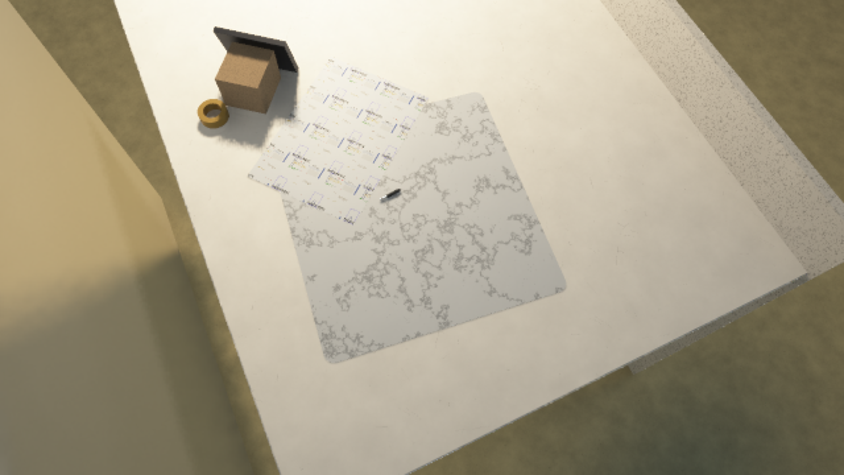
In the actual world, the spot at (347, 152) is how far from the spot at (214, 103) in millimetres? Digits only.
258
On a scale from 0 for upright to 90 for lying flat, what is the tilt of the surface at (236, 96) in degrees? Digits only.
0
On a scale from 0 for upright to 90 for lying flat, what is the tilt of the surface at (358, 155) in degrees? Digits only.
90
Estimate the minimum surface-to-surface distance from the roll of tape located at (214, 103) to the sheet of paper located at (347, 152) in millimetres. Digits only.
93
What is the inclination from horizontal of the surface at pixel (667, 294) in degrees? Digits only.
0
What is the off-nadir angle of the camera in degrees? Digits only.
24
